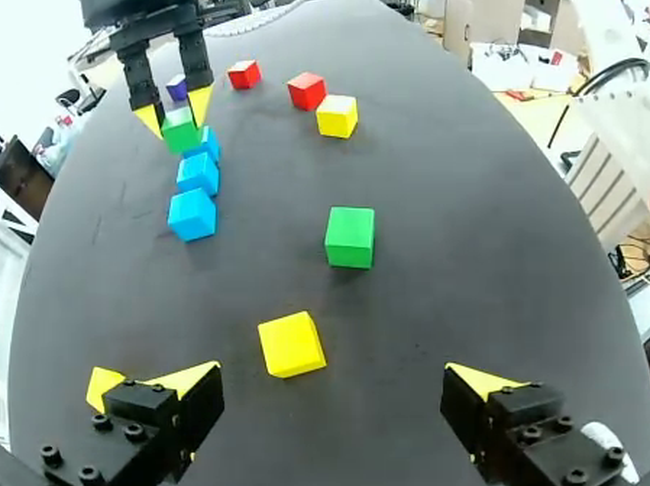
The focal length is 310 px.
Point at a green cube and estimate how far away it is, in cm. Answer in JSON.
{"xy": [348, 242], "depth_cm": 19.1}
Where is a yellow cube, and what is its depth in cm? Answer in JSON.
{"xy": [293, 350], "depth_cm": 16.3}
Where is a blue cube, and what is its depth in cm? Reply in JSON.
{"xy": [193, 213], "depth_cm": 22.1}
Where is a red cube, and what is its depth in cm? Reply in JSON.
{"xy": [309, 87], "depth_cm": 28.6}
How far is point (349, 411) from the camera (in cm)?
16.9
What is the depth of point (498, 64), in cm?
136.2
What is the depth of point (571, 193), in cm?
22.2
